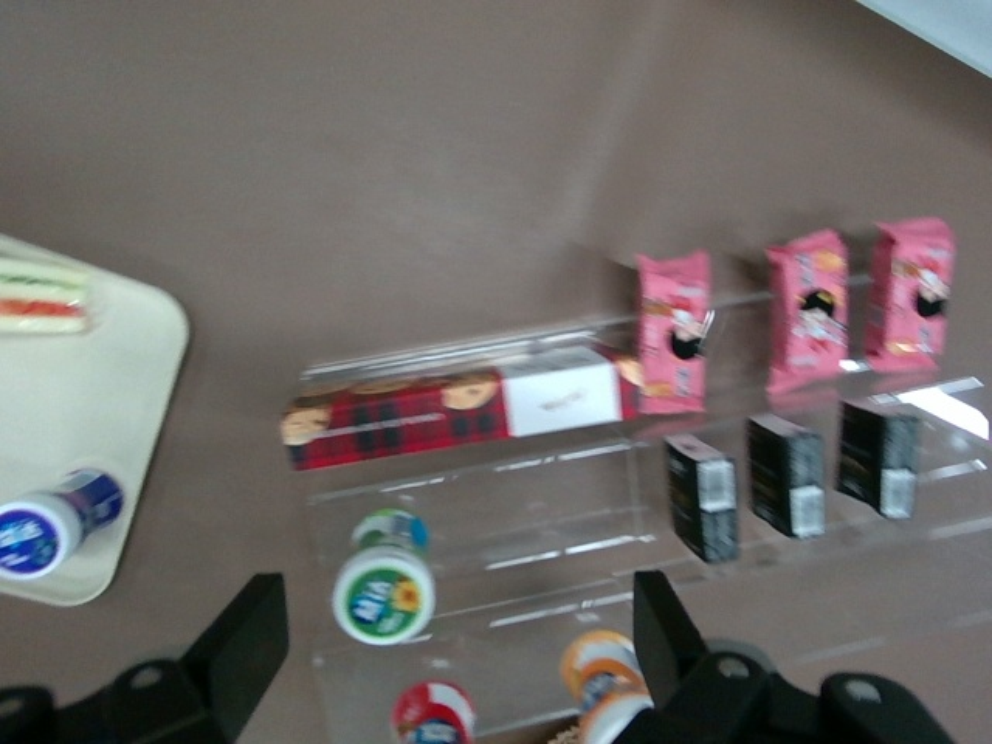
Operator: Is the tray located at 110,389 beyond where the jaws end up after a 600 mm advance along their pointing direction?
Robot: no
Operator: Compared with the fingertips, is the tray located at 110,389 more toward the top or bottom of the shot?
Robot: top
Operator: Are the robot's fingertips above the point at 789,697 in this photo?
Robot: yes
